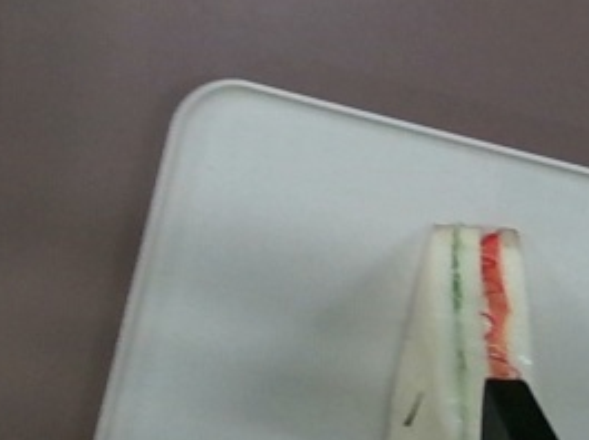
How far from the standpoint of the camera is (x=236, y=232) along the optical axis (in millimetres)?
479

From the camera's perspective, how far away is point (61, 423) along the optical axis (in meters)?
0.50

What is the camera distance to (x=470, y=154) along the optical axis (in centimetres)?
47.3

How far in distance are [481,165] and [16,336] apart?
0.27m

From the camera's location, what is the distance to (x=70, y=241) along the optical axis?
48.1 cm

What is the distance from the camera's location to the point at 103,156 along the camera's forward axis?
473 millimetres

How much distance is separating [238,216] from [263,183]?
23 millimetres

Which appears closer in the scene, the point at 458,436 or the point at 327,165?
the point at 458,436

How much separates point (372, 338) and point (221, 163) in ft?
0.42

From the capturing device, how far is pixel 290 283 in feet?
1.59

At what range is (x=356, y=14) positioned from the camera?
461 millimetres

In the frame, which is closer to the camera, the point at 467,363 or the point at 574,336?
the point at 467,363

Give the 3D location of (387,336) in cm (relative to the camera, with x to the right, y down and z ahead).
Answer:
(5.2, 6.4, 49.1)

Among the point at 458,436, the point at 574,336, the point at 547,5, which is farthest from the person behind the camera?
the point at 574,336

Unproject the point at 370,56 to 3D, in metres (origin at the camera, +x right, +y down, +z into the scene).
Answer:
(0.041, -0.090, 0.465)

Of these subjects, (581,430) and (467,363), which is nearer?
(467,363)

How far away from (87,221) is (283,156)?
113 millimetres

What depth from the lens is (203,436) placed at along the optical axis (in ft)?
1.64

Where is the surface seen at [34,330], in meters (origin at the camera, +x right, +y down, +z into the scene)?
(-0.144, 0.060, 0.489)

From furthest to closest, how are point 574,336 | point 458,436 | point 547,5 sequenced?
point 574,336 → point 547,5 → point 458,436

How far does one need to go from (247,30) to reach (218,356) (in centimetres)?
18.1

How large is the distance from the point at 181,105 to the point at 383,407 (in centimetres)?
20.3

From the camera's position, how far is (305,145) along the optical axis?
471 millimetres
